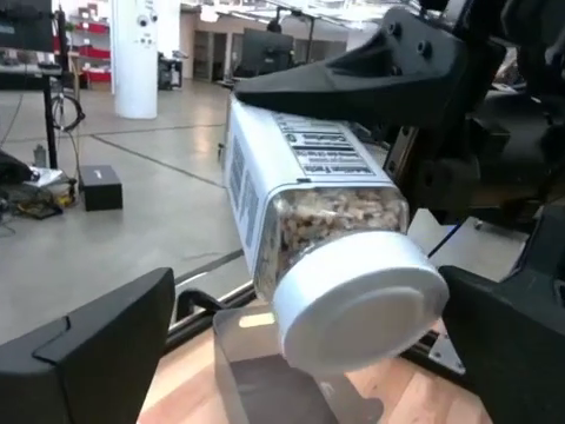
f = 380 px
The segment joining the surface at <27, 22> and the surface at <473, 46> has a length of 376.2 cm.
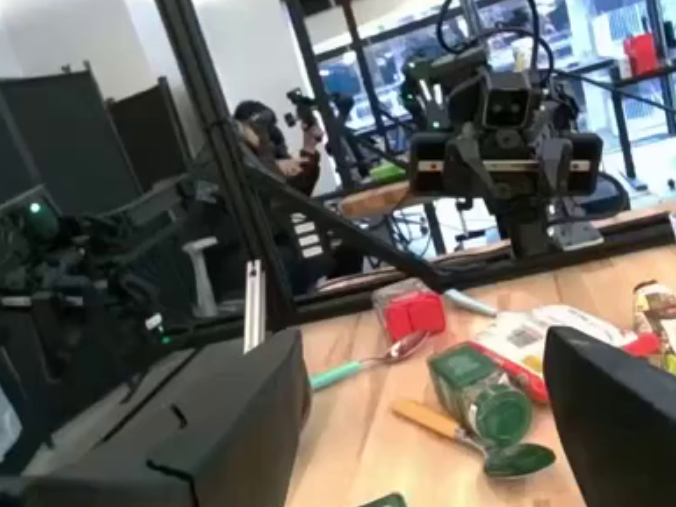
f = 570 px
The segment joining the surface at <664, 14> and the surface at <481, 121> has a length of 438.1 cm.
